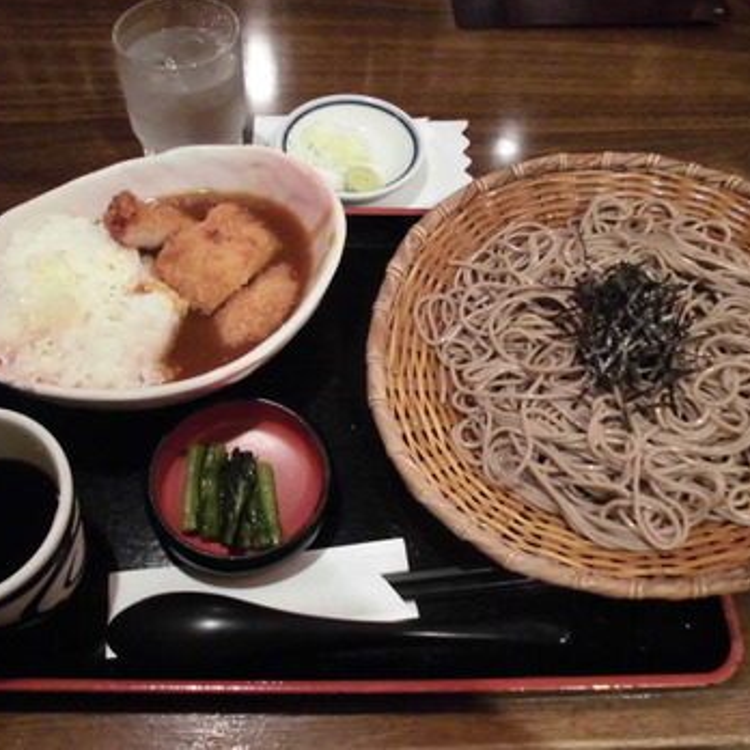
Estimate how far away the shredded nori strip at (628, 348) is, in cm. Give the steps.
Edges: (623, 261), (623, 411)
True size ≈ 8.1 cm
Apparent size = 411 - 261 = 150 px
Focal length ≈ 800 px
Depth = focal length * true size / apparent size = 800 * 8.1 / 150 = 43.2 cm
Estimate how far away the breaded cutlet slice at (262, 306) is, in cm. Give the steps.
Edges: (220, 342), (297, 277)
True size ≈ 5.4 cm
Apparent size = sqrt((297 - 220)^2 + (342 - 277)^2) = 101 px
Depth = focal length * true size / apparent size = 800 * 5.4 / 101 = 42.8 cm
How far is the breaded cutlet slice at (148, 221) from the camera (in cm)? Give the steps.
Edges: (109, 202), (191, 223)
True size ≈ 4.7 cm
Apparent size = sqrt((191 - 109)^2 + (223 - 202)^2) = 85 px
Depth = focal length * true size / apparent size = 800 * 4.7 / 85 = 44.2 cm
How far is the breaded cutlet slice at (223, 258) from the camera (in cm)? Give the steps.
Edges: (175, 292), (255, 216)
True size ≈ 6.0 cm
Apparent size = sqrt((255 - 175)^2 + (292 - 216)^2) = 110 px
Depth = focal length * true size / apparent size = 800 * 6.0 / 110 = 43.6 cm
